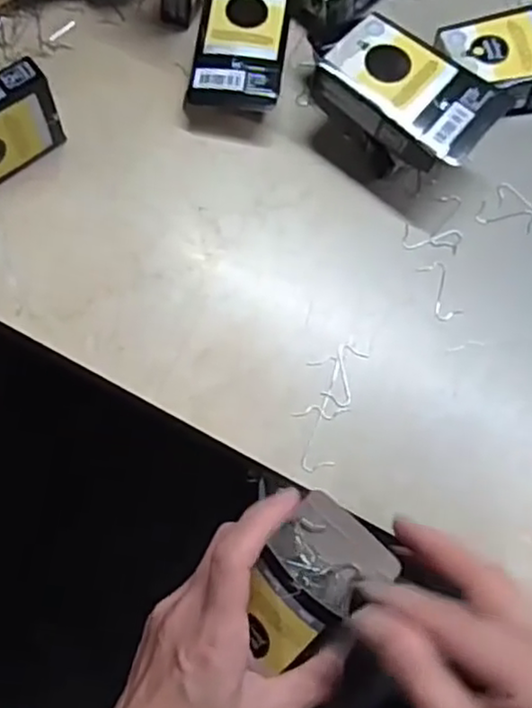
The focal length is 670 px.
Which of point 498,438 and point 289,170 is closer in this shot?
point 498,438

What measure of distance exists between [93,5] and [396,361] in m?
0.31

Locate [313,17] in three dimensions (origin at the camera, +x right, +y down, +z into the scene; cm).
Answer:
(3.0, -21.2, 44.6)

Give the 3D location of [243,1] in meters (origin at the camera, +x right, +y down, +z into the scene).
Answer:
(-0.015, -0.216, 0.434)

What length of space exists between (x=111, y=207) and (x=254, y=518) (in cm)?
21.1

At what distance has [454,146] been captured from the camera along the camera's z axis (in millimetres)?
383

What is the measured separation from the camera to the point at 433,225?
1.358 feet

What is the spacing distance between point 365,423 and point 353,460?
0.02 meters

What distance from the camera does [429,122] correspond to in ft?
1.27

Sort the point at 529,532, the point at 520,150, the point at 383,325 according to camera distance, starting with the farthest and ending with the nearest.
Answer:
the point at 520,150 > the point at 383,325 > the point at 529,532

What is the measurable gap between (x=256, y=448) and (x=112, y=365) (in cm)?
9.2

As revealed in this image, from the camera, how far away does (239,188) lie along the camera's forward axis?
415 mm

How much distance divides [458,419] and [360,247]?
0.12 m

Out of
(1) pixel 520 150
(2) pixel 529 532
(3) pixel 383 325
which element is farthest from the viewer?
(1) pixel 520 150

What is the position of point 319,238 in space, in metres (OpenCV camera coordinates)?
(0.031, -0.067, 0.406)

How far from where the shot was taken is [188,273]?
39.4 cm

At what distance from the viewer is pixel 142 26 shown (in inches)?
17.76

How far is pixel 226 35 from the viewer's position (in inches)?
16.76

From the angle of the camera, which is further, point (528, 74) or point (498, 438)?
point (528, 74)

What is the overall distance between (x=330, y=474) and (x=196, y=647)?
114 mm

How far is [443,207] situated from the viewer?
419 mm

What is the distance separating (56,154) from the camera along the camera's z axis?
412 mm

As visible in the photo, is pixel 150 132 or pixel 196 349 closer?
pixel 196 349
